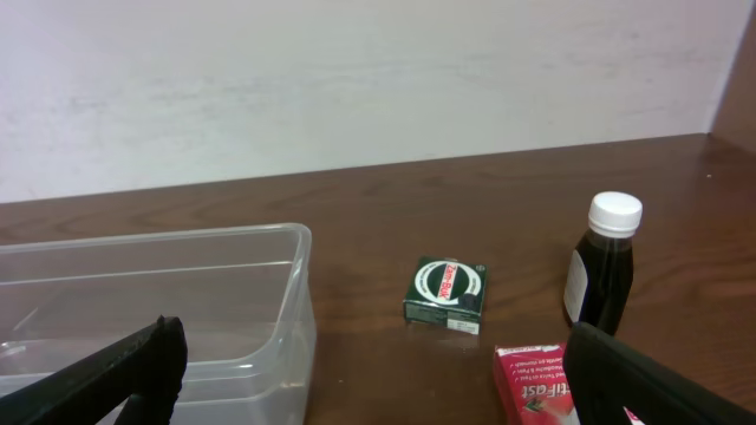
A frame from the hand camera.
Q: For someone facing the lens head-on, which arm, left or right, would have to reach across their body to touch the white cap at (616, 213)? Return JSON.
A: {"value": "right"}
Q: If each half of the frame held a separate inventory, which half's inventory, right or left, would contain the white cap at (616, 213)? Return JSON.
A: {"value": "right"}
